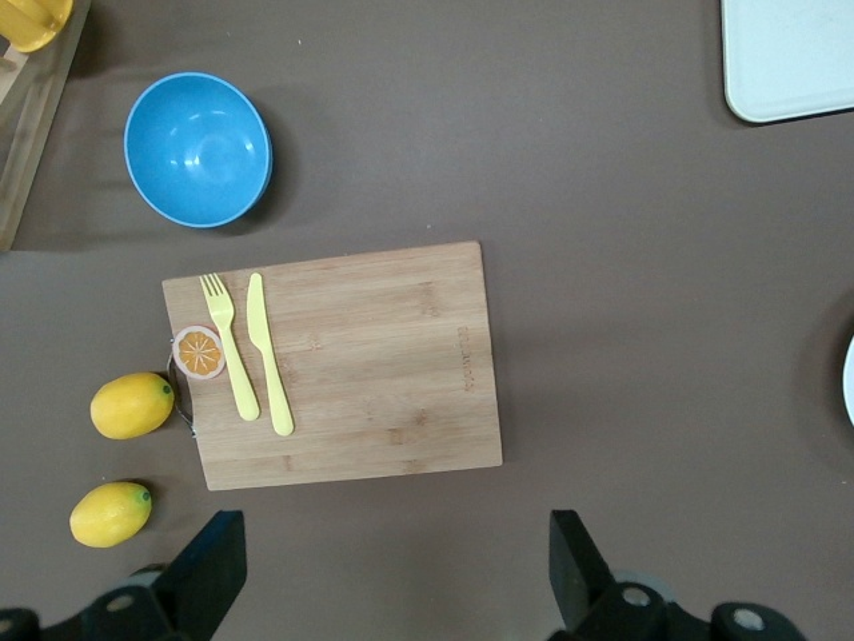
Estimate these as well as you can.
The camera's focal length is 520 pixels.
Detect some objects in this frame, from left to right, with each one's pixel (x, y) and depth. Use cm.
- wooden rack: [31, 84]; 48.9 cm
- yellow lemon: [112, 513]; 54.5 cm
- yellow lemon: [135, 405]; 51.7 cm
- blue bowl: [196, 150]; 50.5 cm
- orange slice: [198, 351]; 54.1 cm
- yellow fork: [219, 302]; 52.9 cm
- yellow knife: [282, 418]; 55.0 cm
- wooden cutting board: [386, 359]; 53.6 cm
- white plate: [783, 59]; 47.1 cm

